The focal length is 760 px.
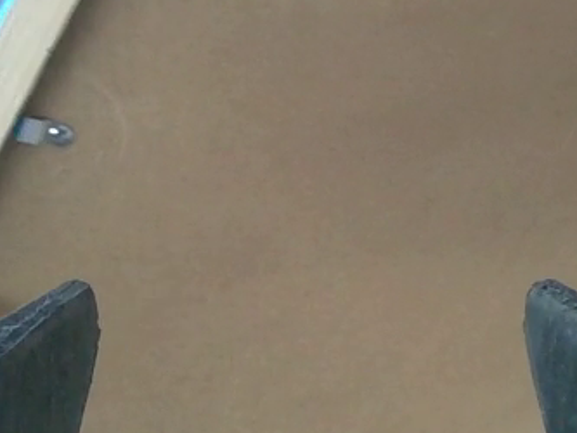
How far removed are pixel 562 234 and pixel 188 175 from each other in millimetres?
162

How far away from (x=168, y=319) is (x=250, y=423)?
62 mm

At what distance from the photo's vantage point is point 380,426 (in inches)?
12.60

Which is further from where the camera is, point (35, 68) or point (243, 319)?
point (243, 319)

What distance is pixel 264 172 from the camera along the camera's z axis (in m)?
0.248

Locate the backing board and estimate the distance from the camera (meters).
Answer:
(473, 137), 0.271 meters

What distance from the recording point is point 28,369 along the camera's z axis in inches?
4.54

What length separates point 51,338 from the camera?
0.124m

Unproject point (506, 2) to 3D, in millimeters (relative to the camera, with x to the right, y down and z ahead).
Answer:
(74, -72, 251)

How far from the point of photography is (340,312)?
0.936 ft

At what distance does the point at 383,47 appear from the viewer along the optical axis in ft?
0.797

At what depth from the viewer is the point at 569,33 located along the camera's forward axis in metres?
0.265

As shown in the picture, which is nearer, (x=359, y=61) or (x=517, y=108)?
(x=359, y=61)

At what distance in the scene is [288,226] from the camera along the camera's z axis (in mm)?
261

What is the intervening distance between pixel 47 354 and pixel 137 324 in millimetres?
135

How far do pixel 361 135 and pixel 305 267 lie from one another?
0.169ft

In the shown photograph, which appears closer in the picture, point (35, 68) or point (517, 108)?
point (35, 68)

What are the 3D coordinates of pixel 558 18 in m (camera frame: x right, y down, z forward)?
(0.095, -0.070, 0.261)
